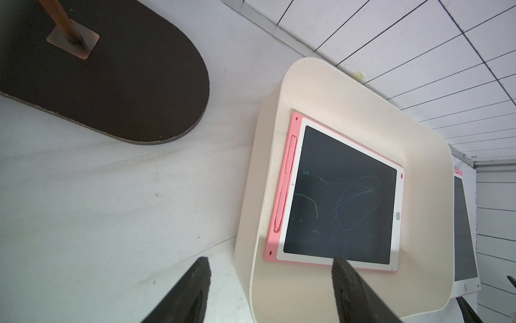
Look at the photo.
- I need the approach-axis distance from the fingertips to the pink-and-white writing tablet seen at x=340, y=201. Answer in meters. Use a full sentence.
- The approach-axis offset between the TCP and the pink-and-white writing tablet seen at x=340, y=201 is 0.16 meters.
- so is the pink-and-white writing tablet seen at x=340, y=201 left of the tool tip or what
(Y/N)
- N.
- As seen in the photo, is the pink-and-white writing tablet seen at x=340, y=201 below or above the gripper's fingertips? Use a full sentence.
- In the photo, the pink-and-white writing tablet seen at x=340, y=201 is above the gripper's fingertips.
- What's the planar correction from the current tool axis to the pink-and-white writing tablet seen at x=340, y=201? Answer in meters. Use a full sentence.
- To line the gripper up with the pink-and-white writing tablet seen at x=340, y=201 in its own frame, it should move 0.11 meters to the right and 0.08 meters down.
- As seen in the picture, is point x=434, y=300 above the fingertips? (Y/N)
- N.
